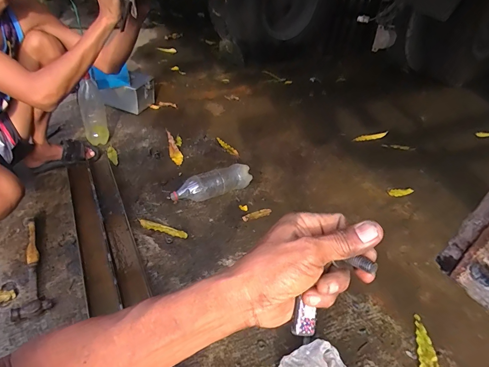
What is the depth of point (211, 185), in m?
1.082
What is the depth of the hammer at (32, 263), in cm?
85.3
